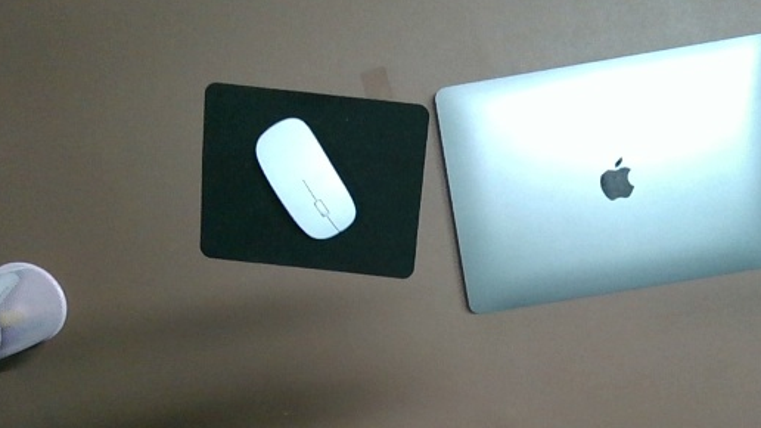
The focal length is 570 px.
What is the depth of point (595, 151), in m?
0.522
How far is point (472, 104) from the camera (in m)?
0.513
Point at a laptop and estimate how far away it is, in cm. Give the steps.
Pixel: (620, 174)
Endpoints: (600, 60), (638, 286)
Size in pixels = √((638 - 600)² + (286 - 60)²) = 229 px
True size ≈ 21.0 cm
Depth = focal length · true size / size in pixels = 570 · 21.0 / 229 = 52.3 cm
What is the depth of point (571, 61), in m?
0.512
